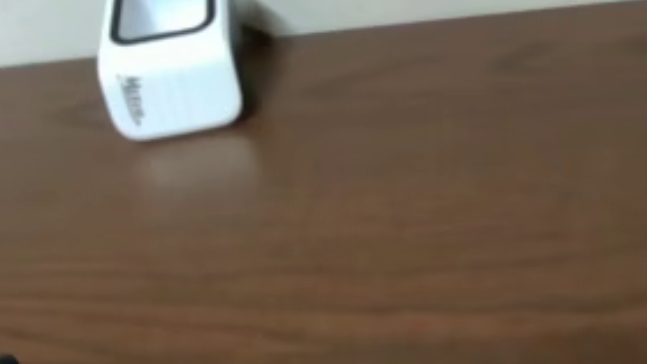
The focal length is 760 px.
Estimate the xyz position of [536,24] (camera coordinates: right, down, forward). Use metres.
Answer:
(0.159, -0.117, 0.542)

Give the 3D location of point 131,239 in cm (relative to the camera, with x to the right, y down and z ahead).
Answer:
(-10.4, 3.1, 42.7)

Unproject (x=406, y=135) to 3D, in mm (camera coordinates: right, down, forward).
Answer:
(52, -28, 455)

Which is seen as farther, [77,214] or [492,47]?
[492,47]

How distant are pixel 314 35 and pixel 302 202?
0.228 m

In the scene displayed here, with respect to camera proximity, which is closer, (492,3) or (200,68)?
(200,68)

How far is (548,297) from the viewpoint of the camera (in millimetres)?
321

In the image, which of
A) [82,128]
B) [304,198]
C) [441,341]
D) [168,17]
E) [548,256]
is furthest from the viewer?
[82,128]

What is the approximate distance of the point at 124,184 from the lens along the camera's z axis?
47.9cm

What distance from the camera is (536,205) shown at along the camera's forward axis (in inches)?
14.70

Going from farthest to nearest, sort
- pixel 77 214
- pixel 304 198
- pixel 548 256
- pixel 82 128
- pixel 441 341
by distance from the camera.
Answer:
pixel 82 128 > pixel 77 214 > pixel 304 198 > pixel 548 256 > pixel 441 341

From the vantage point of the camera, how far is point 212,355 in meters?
0.341

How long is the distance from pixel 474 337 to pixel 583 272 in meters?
0.060

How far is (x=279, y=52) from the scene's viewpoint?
0.596 meters

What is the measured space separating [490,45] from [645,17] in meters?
0.115

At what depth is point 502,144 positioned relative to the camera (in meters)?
0.426

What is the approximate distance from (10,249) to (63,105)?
0.175 m

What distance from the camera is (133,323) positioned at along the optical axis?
1.215ft

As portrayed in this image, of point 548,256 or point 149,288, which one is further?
point 149,288

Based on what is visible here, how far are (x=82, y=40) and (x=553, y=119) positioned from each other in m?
0.418

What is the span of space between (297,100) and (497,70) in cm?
13.8

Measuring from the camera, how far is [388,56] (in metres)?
0.548

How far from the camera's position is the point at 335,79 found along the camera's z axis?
537 millimetres
